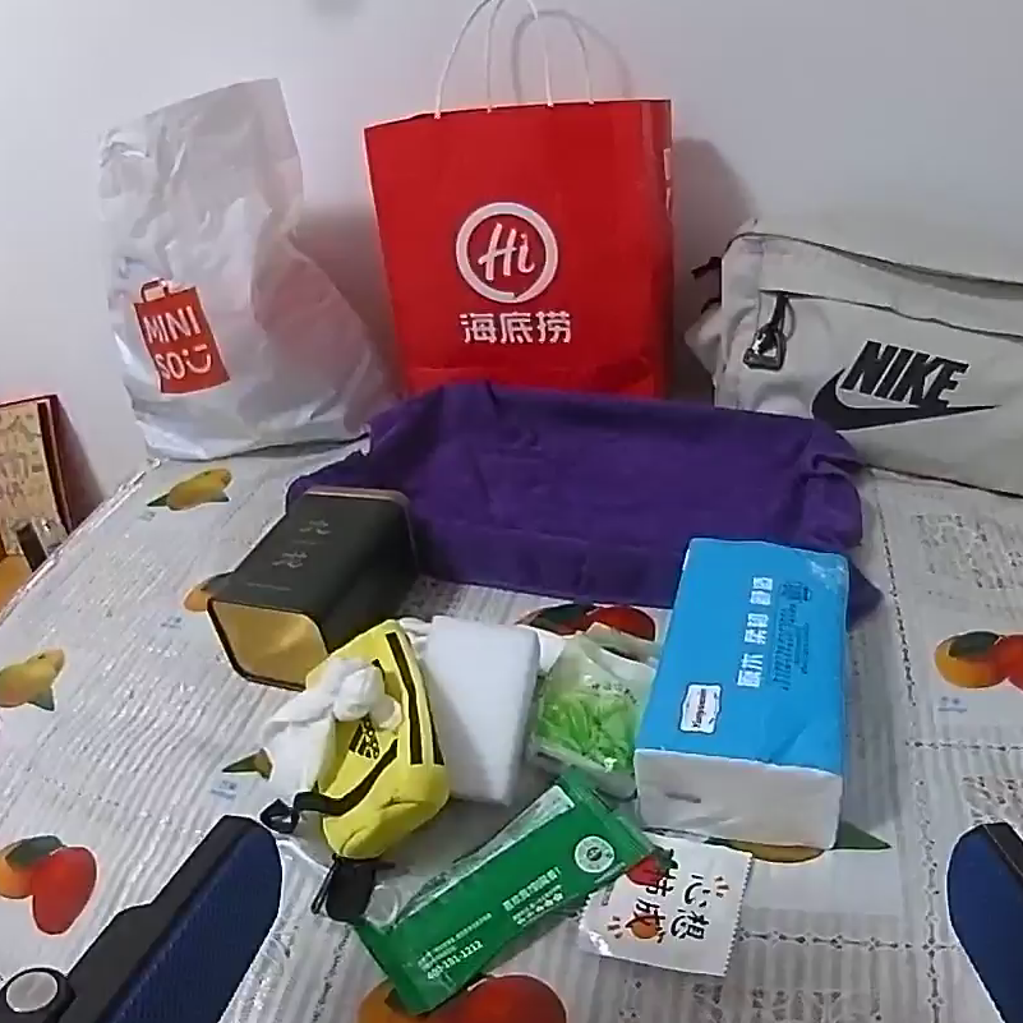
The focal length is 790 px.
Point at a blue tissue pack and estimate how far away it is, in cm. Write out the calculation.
Pixel: (743, 724)
Endpoints: (654, 681), (843, 700)
Apparent size = sqrt((843 - 654)^2 + (700 - 681)^2) = 190 px
True size: about 8.4 cm
Distance from the camera = focal length * true size / apparent size = 790 * 8.4 / 190 = 34.9 cm
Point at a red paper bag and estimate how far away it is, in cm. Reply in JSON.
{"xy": [524, 222], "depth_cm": 55.9}
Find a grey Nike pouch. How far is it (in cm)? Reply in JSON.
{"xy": [964, 362], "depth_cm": 53.6}
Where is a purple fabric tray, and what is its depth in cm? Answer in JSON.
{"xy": [531, 488], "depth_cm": 58.3}
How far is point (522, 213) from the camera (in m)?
0.556
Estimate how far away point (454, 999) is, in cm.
28.2
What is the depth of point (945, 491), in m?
0.575
